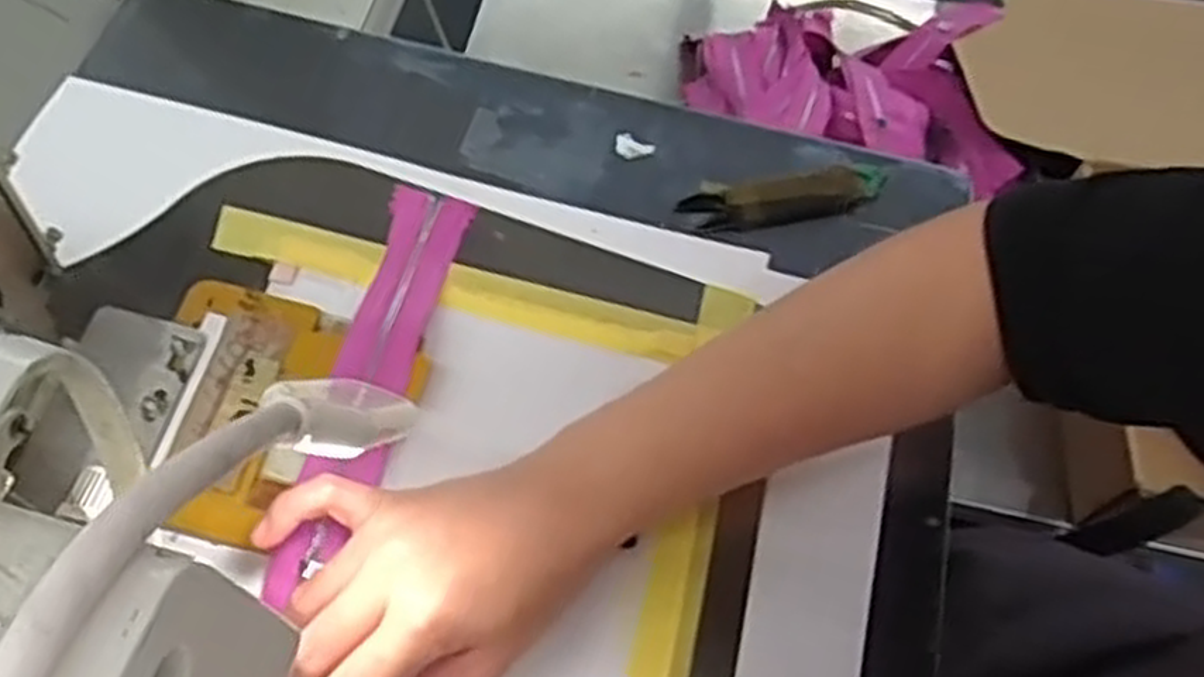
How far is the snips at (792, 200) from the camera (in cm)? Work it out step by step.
Edge pixels: (675, 213), (885, 180)
True size ≈ 10.5 cm
Apparent size = √((885 − 675)² + (213 − 180)²) = 213 px
Focal length ≈ 1060 px
Distance = focal length × true size / apparent size = 1060 × 10.5 / 213 = 52.3 cm
